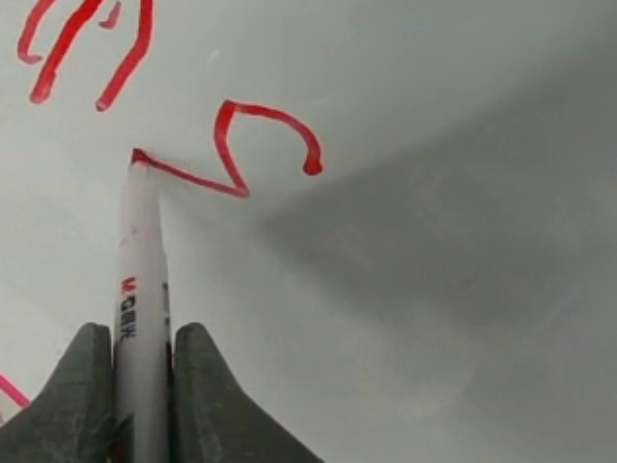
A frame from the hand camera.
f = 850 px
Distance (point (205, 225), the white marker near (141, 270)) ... 4.2 cm
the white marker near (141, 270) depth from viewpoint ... 14.9 cm
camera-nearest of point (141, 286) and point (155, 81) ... point (141, 286)
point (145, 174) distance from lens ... 18.4 cm
